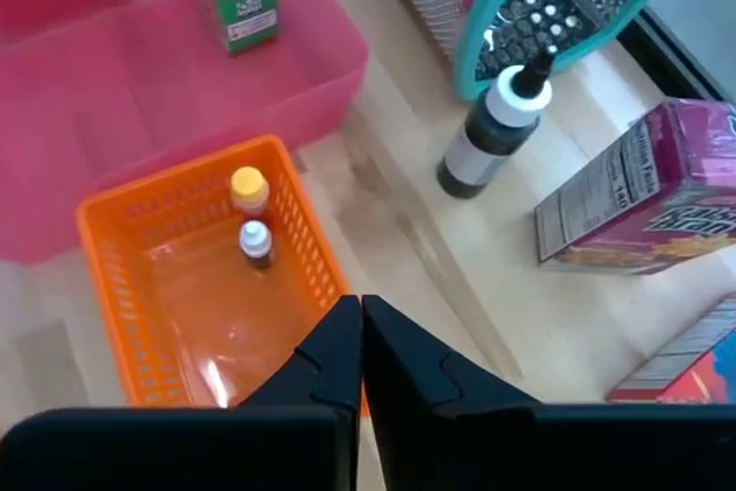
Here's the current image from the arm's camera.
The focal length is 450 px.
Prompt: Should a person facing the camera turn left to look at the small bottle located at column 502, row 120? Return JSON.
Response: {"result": "yes"}

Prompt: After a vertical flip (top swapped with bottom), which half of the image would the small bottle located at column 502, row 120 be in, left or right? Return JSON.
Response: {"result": "right"}

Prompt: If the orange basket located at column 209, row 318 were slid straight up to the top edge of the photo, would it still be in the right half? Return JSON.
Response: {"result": "no"}

